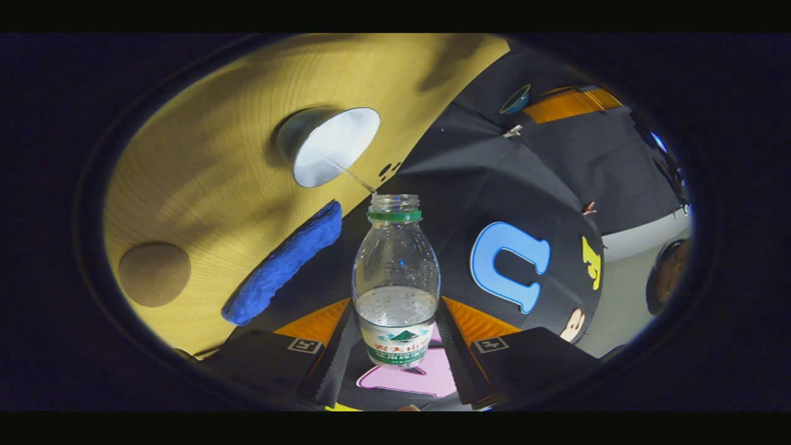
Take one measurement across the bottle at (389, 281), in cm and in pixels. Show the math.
True size ≈ 5.6 cm
Opposite edges: (352, 281), (439, 281)
Size in pixels = 439 - 352 = 87 px
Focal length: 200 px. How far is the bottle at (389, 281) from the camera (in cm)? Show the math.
Depth = focal length × true size / size in pixels = 200 × 5.6 / 87 = 12.9 cm
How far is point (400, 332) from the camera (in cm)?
11.9
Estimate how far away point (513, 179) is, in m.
0.69
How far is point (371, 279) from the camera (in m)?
0.12
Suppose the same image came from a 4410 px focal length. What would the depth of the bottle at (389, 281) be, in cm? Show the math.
Depth = focal length × true size / size in pixels = 4410 × 5.6 / 87 = 283.9 cm
